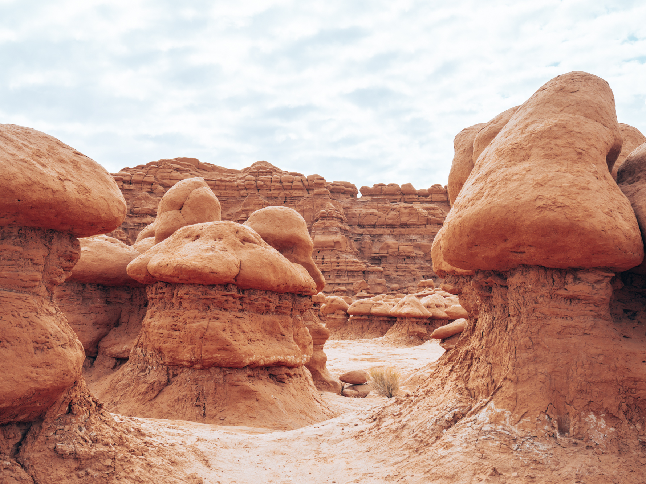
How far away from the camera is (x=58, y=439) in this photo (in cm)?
291

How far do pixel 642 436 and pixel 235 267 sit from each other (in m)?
4.63

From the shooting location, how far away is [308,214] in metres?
43.0

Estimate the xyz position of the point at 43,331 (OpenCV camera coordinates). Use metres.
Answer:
(-1.80, 0.58, 2.84)

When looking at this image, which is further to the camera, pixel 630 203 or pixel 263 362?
pixel 263 362

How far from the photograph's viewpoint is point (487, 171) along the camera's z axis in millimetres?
3768

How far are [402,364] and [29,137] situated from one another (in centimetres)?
1128

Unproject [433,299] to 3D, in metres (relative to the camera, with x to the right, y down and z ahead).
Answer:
(4.66, 2.41, 18.42)

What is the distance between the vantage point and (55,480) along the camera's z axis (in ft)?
8.84

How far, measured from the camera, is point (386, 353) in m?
14.9

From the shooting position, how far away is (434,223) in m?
43.5

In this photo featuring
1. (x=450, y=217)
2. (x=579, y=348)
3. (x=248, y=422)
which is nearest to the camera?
(x=579, y=348)

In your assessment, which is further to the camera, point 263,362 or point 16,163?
point 263,362

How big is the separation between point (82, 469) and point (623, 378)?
3749mm

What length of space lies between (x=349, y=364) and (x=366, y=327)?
273 inches

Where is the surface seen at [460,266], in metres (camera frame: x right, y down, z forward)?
(1.28, 0.23, 4.06)

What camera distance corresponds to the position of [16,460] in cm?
268

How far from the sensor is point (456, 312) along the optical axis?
17366 millimetres

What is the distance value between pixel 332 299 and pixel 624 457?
62.7 feet

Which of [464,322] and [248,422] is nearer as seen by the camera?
[248,422]

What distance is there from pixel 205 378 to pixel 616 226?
5177 millimetres

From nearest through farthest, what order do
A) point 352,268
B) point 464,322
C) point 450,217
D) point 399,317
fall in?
point 450,217
point 464,322
point 399,317
point 352,268

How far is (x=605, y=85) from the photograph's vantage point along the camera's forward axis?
3.94 meters
